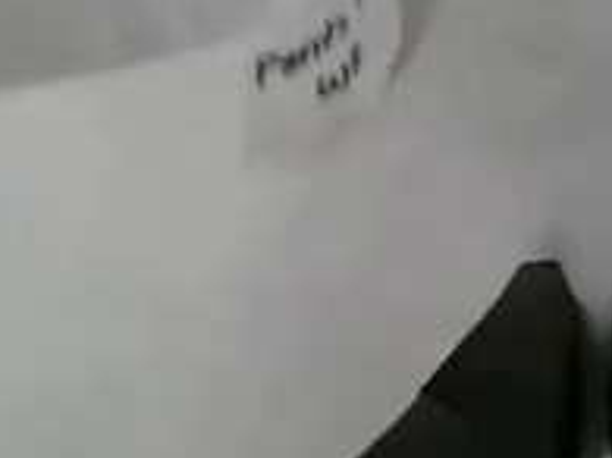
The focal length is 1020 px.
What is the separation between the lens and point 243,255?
225mm

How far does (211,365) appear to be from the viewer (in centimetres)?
22.6

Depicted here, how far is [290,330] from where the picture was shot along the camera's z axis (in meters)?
0.219

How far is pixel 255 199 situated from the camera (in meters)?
0.225

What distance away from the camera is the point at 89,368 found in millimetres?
236

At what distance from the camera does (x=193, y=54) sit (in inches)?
9.13

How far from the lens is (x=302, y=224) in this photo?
0.220 m

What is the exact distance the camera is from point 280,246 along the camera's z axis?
0.222 metres

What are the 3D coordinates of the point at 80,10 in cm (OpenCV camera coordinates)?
(-5.1, -5.1, 24.5)

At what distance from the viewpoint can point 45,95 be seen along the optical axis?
0.244 metres

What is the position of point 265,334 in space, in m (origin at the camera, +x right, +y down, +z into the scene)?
(-0.007, 0.022, 0.222)

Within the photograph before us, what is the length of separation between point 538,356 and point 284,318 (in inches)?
5.57

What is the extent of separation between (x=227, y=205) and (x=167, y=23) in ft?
0.146

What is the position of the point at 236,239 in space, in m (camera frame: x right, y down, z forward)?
(-0.014, 0.002, 0.226)
